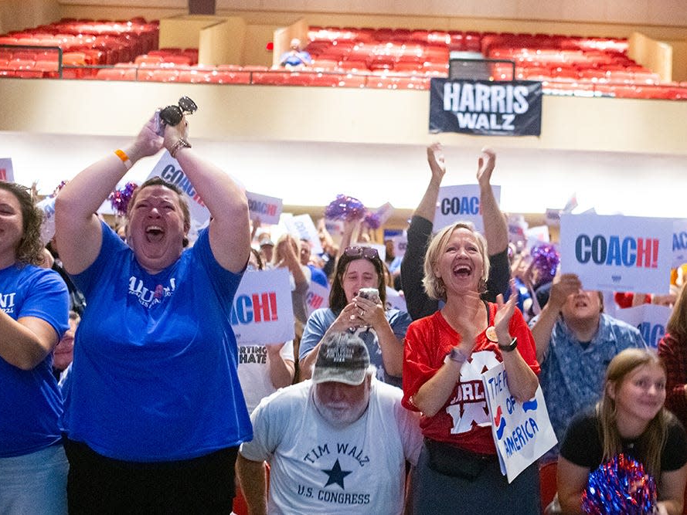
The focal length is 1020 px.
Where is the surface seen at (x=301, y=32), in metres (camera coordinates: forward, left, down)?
(17.12, 0.70, -3.79)

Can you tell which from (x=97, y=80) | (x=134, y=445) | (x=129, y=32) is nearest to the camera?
(x=134, y=445)

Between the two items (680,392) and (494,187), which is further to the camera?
(494,187)

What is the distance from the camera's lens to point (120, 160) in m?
2.68

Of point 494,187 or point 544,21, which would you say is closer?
point 494,187

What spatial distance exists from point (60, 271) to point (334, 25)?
13572 millimetres

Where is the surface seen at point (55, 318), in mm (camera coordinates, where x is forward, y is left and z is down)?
(2874, 816, 173)

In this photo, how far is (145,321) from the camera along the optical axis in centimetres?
262

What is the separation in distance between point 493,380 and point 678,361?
64.8 inches

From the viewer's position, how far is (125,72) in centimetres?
1243

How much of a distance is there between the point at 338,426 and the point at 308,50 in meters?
12.9

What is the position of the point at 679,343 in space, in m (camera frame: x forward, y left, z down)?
(4.35, -1.44, 0.37)

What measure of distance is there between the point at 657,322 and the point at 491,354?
8.39ft

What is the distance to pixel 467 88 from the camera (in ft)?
38.4

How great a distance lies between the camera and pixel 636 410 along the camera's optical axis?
10.4 feet

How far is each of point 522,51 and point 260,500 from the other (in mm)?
12921

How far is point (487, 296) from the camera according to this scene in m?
3.87

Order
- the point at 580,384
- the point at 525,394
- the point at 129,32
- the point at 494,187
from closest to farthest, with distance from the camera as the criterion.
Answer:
the point at 525,394
the point at 580,384
the point at 494,187
the point at 129,32

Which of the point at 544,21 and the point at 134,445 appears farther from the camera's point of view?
the point at 544,21

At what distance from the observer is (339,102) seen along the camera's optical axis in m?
12.4

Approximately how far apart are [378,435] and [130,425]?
0.90m

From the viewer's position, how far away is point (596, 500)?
9.71 feet

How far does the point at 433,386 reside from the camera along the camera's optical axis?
292 cm
